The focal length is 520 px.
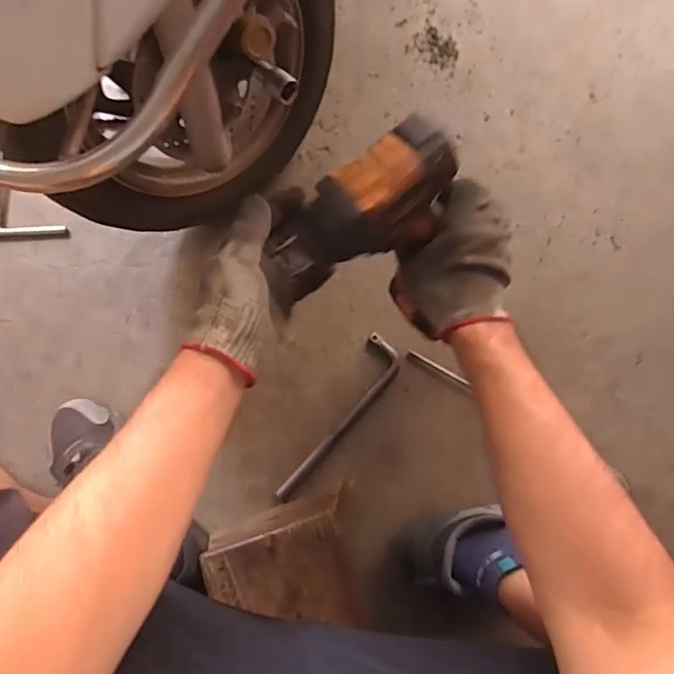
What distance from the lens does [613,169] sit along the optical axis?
2.398 feet

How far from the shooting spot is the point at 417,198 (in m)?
0.395

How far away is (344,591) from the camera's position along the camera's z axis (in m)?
0.559

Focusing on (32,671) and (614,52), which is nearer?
(32,671)

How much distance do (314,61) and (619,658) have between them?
0.635m

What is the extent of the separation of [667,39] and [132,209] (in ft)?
2.615

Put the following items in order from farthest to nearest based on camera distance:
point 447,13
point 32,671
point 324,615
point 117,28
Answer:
point 447,13
point 324,615
point 117,28
point 32,671

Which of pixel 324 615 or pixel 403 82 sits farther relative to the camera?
pixel 403 82

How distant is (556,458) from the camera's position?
13.99 inches

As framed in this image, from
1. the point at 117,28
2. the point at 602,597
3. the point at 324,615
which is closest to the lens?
the point at 117,28

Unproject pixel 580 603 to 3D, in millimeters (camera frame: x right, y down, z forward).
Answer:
(150, 164, 321)

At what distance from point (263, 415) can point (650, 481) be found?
52.5 cm

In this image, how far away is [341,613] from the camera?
0.554 m

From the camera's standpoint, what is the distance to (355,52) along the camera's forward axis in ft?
2.539

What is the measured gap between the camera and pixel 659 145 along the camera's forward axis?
725mm

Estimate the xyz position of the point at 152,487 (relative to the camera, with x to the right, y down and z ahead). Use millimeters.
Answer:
(-113, 92, 319)

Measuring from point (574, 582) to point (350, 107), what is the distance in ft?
2.198

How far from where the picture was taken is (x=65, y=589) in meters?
0.271

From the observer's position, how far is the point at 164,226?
649mm

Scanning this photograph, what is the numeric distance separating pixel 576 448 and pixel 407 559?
1.117 feet

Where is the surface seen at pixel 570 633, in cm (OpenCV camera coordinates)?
(14.5, 18.4, 32.3)

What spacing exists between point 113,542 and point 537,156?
71.8 cm

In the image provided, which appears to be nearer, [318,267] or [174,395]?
[174,395]
